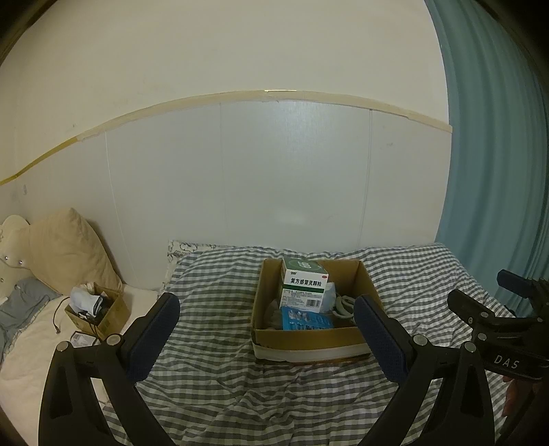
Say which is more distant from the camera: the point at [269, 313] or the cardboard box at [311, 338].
point at [269, 313]
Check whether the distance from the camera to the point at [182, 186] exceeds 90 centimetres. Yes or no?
no
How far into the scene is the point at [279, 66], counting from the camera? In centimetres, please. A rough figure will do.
39
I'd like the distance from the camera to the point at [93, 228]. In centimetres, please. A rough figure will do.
59
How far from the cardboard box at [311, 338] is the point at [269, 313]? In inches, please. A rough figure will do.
5
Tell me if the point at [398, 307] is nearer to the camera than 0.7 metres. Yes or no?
yes
